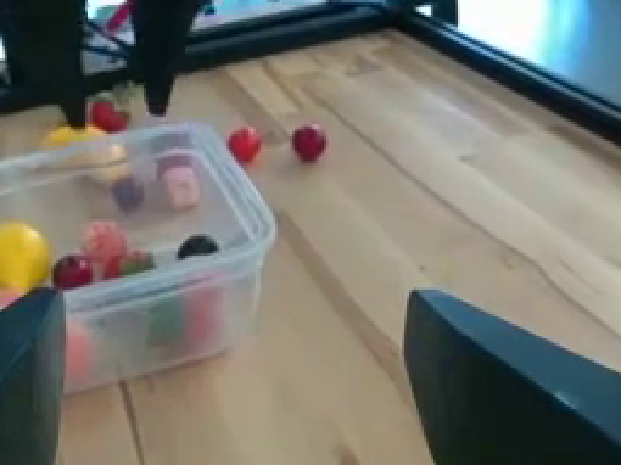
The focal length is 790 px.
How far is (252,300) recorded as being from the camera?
1.250 feet

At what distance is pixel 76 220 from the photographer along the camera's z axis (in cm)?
48.4

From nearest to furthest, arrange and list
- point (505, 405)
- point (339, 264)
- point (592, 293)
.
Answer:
point (505, 405) < point (592, 293) < point (339, 264)

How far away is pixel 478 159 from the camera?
0.567m

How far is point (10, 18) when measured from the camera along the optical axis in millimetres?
354

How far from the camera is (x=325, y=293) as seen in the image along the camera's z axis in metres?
0.441

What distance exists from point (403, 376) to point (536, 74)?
358 millimetres

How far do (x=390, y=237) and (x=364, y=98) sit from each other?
23.1 cm

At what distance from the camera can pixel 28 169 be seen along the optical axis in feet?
1.482

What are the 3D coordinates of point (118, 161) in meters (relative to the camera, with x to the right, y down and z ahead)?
(-0.119, -0.044, 0.476)

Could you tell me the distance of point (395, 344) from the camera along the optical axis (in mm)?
400

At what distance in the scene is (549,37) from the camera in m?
2.965

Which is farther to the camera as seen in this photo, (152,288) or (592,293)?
(592,293)

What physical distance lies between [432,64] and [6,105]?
0.401 meters

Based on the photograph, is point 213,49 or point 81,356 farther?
point 213,49

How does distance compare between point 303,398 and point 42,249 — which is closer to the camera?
point 303,398

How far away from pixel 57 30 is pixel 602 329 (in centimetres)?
29.5

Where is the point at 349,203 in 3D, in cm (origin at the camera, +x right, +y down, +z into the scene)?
(2.4, -2.0, 52.7)

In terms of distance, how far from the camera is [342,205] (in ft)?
1.723

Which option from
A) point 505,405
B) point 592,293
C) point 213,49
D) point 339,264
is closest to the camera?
point 505,405

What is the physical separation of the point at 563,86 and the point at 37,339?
23.61 inches

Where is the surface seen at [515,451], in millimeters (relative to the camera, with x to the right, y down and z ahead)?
(20, 22, 87)

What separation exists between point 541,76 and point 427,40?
160 millimetres
